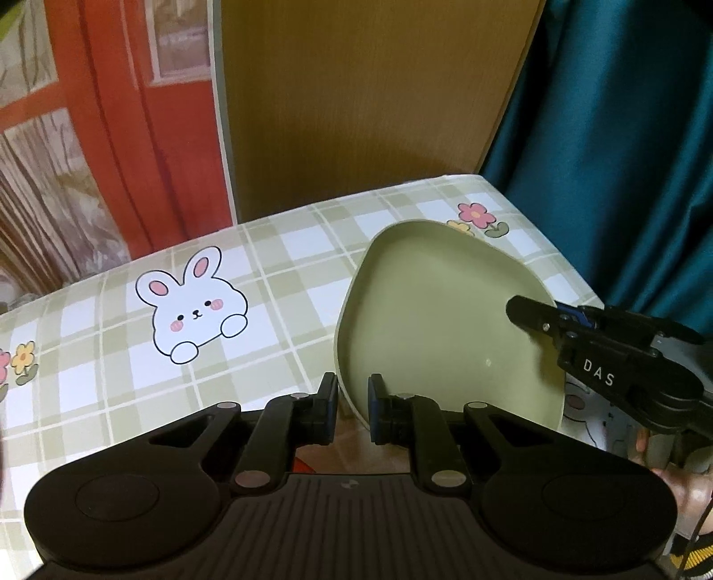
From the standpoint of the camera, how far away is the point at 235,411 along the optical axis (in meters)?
0.089

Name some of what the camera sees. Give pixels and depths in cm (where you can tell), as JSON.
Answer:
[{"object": "table", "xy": [112, 393], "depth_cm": 17.4}, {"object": "red patterned curtain", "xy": [89, 133], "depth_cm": 16.0}, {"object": "teal curtain", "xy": [624, 155]}, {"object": "brown board", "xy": [366, 97], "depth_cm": 29.7}, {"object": "green squarish plate", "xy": [441, 321], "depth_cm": 19.4}]

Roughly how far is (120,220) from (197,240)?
0.246ft

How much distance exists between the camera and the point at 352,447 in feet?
0.588

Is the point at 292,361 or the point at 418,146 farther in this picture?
the point at 418,146

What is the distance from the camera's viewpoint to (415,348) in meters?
0.183

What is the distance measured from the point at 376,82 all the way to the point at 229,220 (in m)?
0.201

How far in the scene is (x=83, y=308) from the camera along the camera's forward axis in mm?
207

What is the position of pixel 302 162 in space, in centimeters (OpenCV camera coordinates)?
(-5.3, -15.3, 34.7)

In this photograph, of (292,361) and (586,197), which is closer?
(292,361)

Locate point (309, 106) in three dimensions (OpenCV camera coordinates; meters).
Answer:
(-0.041, -0.195, 0.294)

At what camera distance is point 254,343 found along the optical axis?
210 millimetres

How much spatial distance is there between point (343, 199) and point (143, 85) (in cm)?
20.8

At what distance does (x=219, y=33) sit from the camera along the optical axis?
0.158 meters

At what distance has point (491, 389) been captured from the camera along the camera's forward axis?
18.8cm

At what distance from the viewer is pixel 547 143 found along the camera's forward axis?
0.308 m

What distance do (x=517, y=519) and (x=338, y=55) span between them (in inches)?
13.51

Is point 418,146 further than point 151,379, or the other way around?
point 418,146
